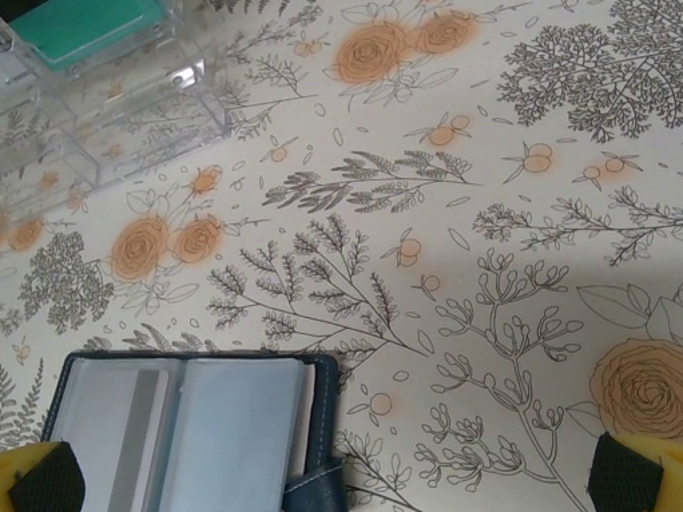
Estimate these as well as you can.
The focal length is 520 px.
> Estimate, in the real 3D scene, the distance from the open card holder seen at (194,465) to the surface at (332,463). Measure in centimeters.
6.1 cm
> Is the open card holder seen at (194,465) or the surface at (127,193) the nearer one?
the open card holder seen at (194,465)
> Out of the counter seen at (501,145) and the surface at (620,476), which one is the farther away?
the counter seen at (501,145)
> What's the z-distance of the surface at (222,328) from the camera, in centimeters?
25.5 cm
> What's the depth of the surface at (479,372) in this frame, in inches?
7.9 in
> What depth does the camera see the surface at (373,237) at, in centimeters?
24.5 cm
